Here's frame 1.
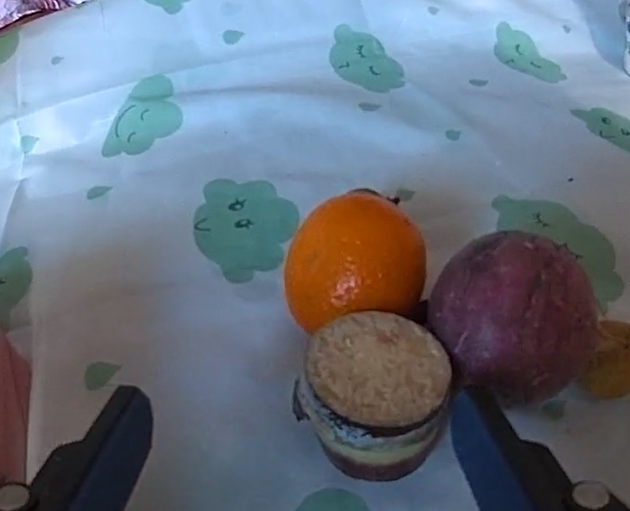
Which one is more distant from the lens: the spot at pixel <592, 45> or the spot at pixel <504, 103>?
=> spot at pixel <592, 45>
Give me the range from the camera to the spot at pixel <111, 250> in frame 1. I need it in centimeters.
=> 20.7
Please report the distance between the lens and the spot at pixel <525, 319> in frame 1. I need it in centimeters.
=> 11.6
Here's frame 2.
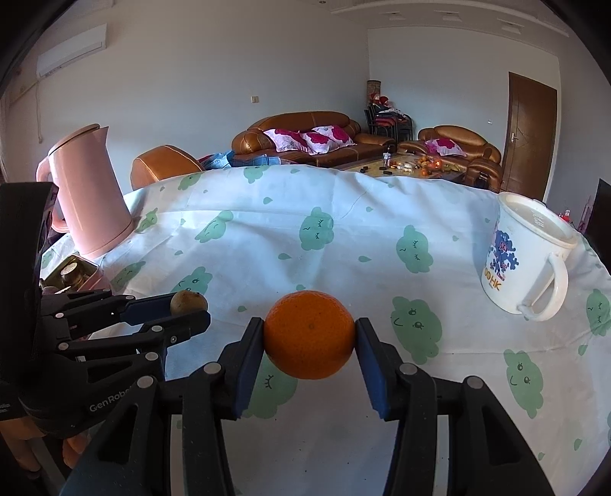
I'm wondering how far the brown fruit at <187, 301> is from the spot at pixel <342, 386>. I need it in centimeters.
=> 12.2
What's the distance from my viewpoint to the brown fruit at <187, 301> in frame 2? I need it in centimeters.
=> 15.2
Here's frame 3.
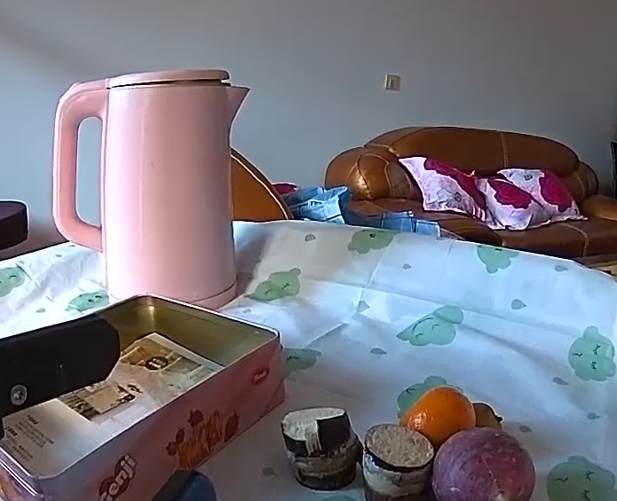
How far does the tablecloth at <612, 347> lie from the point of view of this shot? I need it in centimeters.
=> 41.8
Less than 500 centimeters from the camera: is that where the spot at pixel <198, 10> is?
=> Yes
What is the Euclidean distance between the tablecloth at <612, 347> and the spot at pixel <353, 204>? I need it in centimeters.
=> 216.1
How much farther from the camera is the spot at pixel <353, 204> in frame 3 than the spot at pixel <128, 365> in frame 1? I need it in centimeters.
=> 239.5
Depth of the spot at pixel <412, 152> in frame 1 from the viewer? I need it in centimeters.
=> 24.2
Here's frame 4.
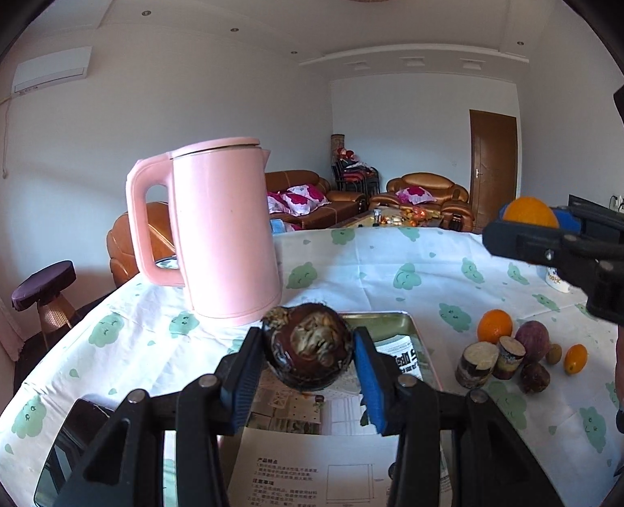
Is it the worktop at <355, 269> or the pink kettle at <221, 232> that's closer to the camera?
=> pink kettle
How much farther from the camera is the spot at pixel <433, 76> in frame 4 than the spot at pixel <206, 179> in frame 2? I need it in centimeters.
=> 278.1
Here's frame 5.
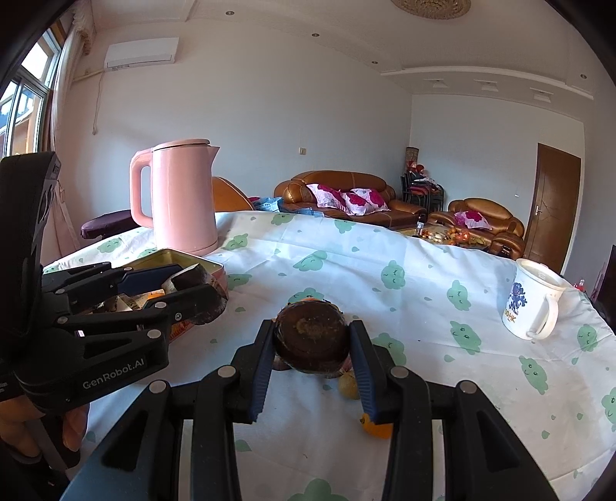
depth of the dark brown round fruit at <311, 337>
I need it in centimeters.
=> 10.7
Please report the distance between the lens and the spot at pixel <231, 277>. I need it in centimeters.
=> 35.2
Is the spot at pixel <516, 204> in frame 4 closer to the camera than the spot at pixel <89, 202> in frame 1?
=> Yes
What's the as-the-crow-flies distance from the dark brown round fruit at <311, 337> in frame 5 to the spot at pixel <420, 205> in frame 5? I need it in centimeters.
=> 407.2
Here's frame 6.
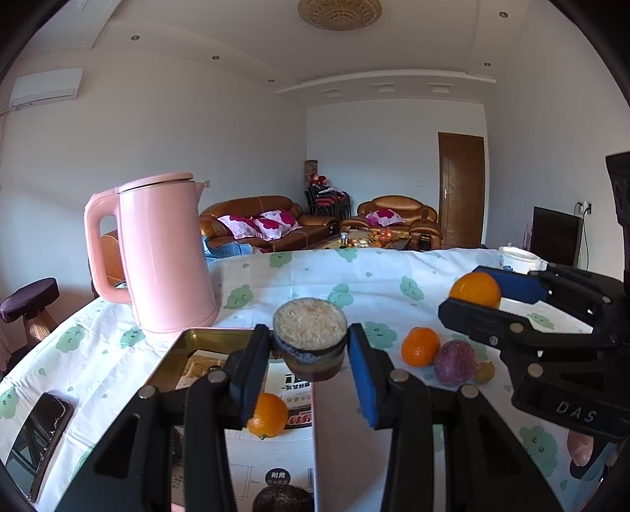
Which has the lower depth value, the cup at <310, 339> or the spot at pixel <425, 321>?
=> cup at <310, 339>
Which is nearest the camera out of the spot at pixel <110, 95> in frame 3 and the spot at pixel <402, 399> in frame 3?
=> spot at pixel <402, 399> in frame 3
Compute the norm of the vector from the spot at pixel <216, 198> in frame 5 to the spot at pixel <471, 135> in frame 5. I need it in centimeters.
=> 418.8
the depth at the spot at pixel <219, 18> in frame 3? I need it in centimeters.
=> 253.2
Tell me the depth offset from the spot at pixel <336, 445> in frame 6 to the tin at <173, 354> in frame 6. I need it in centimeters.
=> 5.5
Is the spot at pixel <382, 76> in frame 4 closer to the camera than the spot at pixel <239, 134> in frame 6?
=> No
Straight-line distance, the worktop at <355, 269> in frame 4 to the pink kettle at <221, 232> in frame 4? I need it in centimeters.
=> 23.2
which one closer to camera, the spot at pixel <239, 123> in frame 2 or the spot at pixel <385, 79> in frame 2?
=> spot at pixel <239, 123> in frame 2
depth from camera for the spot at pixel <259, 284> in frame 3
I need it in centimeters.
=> 58.3
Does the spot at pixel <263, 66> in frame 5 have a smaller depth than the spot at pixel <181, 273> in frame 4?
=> No
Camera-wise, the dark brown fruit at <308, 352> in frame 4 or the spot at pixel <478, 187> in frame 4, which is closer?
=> dark brown fruit at <308, 352> in frame 4
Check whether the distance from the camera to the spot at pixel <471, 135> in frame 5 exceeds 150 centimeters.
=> Yes
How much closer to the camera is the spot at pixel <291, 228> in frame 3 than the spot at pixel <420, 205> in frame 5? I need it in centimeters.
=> 296.4
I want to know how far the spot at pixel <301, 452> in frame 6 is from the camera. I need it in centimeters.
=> 15.0
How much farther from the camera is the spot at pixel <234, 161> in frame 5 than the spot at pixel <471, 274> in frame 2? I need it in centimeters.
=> 215.0
